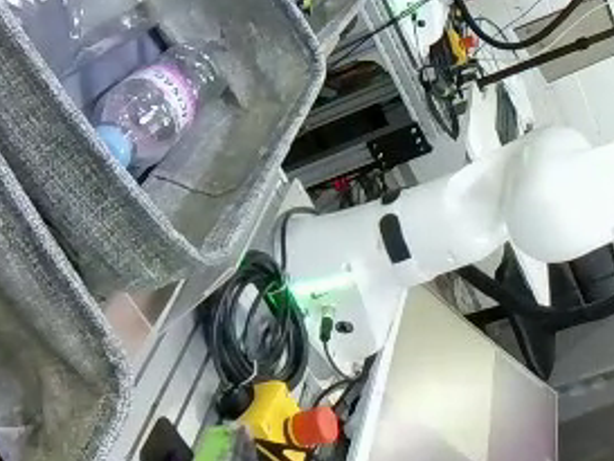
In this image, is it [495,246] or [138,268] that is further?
[495,246]

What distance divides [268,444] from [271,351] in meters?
0.146

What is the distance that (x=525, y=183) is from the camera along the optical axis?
840 mm

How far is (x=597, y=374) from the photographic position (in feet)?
12.242

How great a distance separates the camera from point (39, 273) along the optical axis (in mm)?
352

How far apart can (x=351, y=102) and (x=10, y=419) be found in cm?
186.3

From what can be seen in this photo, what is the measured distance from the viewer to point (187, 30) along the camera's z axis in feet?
2.061

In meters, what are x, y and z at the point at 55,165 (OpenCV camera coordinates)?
(-0.122, -0.030, 0.377)

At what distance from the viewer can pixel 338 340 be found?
99.5cm

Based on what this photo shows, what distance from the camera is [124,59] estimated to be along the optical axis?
0.582 m

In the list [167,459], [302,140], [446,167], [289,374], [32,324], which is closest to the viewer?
[32,324]

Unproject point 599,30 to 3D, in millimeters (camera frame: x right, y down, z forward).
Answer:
(1151, -806, 3020)

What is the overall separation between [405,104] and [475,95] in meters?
0.451

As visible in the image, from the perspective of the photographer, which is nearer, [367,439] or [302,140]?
[367,439]

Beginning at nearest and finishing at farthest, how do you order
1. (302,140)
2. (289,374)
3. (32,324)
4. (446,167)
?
(32,324) < (289,374) < (446,167) < (302,140)

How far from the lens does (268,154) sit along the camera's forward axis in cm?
53.2

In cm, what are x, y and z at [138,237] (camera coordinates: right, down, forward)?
(-8.3, 0.3, 39.3)

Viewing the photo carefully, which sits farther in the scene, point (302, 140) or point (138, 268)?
point (302, 140)

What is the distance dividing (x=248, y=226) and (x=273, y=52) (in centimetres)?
21.6

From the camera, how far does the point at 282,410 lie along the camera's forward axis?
0.785 metres

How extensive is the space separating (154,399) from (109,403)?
36.4cm

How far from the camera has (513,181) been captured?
0.868 meters

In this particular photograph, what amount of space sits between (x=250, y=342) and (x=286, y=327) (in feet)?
0.242
